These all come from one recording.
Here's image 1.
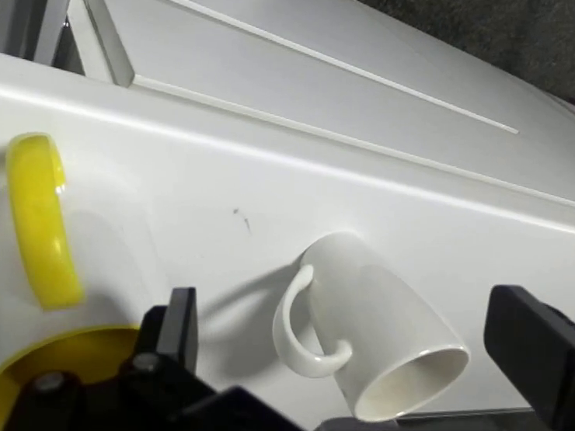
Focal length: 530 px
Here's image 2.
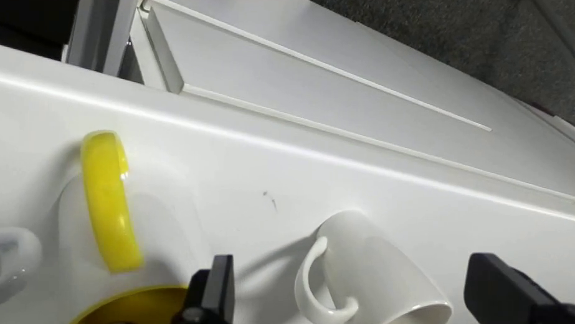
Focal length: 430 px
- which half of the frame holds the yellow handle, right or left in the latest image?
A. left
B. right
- A.
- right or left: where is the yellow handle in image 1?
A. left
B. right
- A.
